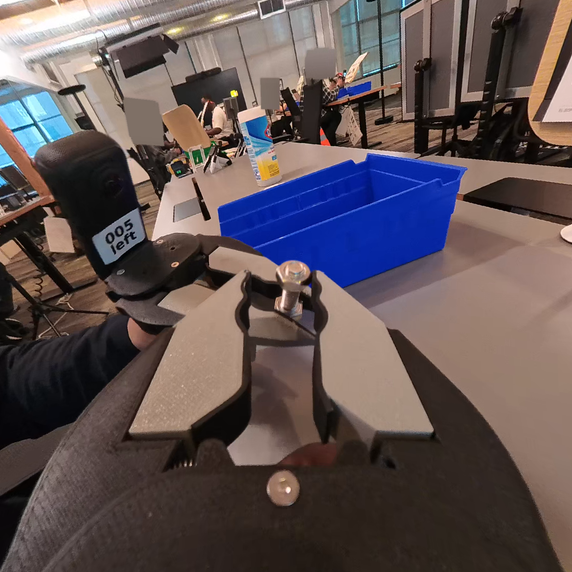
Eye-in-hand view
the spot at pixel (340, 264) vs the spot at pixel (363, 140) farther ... the spot at pixel (363, 140)
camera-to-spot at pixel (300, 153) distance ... 123.3 cm
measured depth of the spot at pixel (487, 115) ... 72.0 cm
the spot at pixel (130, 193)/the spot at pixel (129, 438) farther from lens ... the spot at pixel (130, 193)
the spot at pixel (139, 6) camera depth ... 438.8 cm
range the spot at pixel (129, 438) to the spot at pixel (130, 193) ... 17.7 cm
